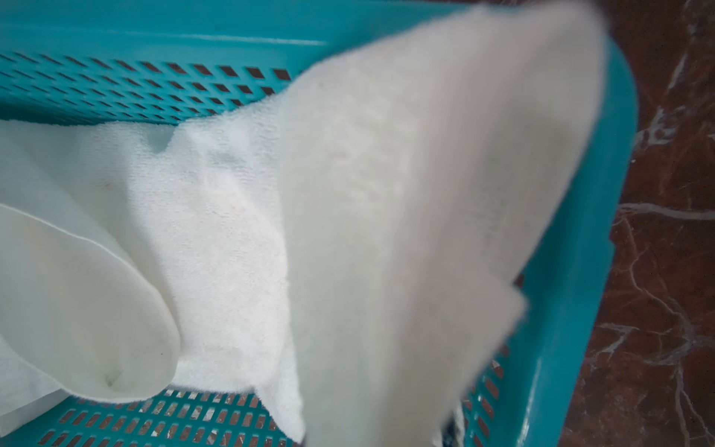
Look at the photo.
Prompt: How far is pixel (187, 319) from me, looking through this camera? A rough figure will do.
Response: About 18 centimeters from the camera.

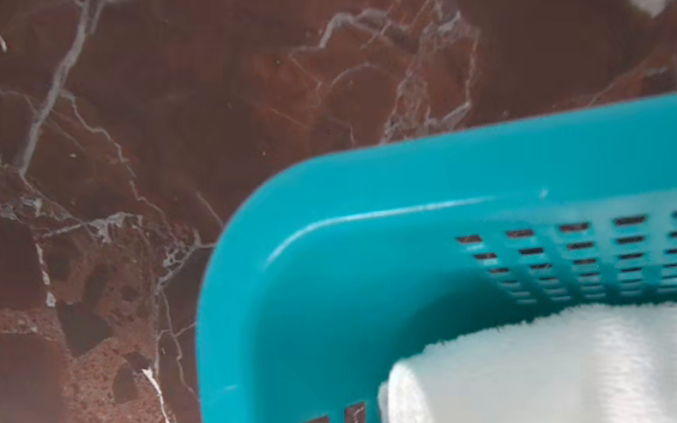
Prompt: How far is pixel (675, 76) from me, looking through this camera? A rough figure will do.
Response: About 18 centimeters from the camera.

